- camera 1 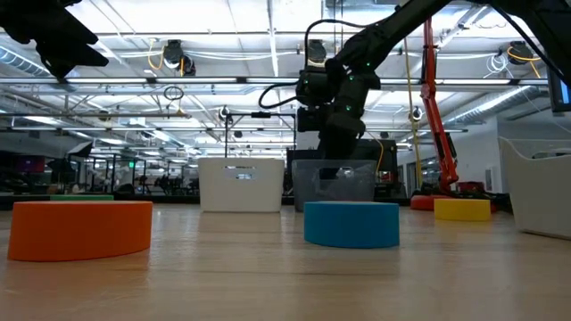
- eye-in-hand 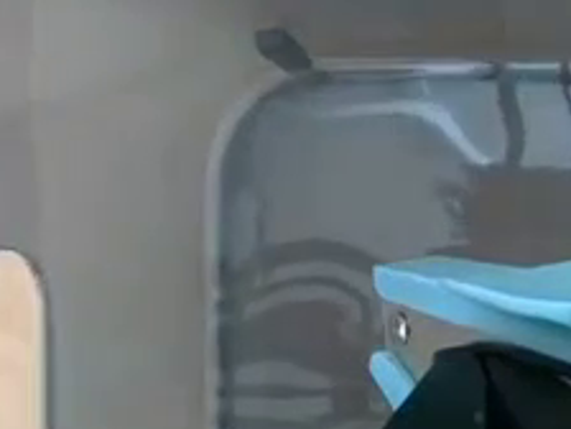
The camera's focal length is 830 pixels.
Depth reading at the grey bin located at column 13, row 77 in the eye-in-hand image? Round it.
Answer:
18 centimetres
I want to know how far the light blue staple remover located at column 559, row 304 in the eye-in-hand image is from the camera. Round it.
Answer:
10 centimetres
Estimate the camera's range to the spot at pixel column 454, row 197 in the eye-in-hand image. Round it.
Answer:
15 centimetres
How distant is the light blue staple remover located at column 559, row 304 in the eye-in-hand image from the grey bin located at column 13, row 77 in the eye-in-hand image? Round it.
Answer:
12 centimetres
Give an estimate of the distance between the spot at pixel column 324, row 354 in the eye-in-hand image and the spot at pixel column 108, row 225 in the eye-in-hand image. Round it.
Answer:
5 centimetres
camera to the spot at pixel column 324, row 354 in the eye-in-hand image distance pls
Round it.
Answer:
16 centimetres
